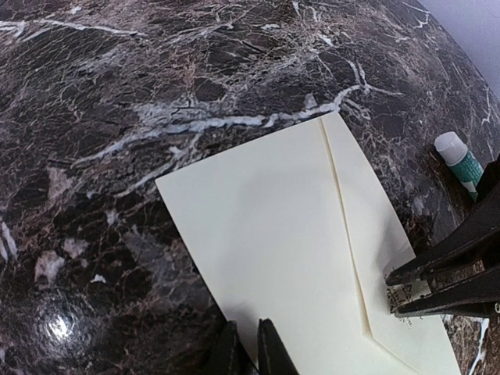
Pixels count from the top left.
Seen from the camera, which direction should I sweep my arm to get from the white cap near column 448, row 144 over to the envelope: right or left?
left
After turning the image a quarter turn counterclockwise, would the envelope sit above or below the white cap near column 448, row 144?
below
